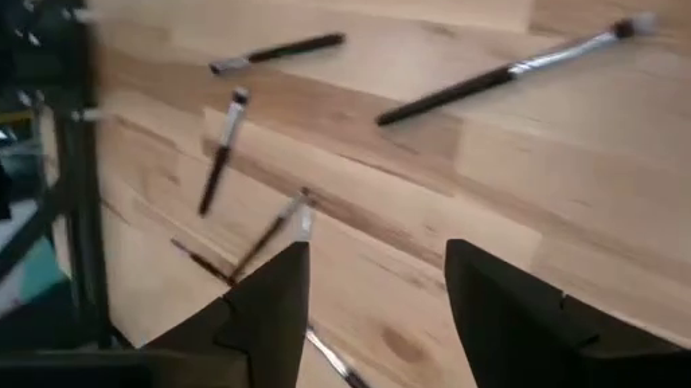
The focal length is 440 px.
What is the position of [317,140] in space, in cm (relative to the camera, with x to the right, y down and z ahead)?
(-1.8, -3.6, 29.0)

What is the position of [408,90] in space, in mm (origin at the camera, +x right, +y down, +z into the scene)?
(34, -57, 239)

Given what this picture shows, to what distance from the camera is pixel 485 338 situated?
0.084 m

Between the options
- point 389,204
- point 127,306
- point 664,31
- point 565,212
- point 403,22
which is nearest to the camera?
point 664,31

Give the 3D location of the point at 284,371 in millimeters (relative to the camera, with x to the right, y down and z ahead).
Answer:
(-11, 31, 78)

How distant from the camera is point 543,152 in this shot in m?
0.201

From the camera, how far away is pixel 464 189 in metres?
0.231

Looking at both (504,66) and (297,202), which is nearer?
(504,66)

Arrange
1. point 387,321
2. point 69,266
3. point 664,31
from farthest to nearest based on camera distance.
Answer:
point 69,266 > point 387,321 > point 664,31

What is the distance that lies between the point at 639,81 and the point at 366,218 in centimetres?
16.1

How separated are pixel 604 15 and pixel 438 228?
12.8 centimetres

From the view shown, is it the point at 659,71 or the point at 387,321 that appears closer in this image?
the point at 659,71

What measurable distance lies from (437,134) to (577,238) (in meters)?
0.084

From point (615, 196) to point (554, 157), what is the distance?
29 mm

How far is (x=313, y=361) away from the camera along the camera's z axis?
345mm

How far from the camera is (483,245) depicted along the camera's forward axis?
0.231m

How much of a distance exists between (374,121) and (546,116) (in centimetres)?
9.6

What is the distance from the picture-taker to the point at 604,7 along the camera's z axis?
0.173 meters

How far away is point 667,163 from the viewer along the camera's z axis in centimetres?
17.2

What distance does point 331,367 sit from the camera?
1.090ft

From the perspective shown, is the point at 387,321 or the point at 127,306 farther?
the point at 127,306

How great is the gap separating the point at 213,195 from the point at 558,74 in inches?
11.48

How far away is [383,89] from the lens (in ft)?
0.813
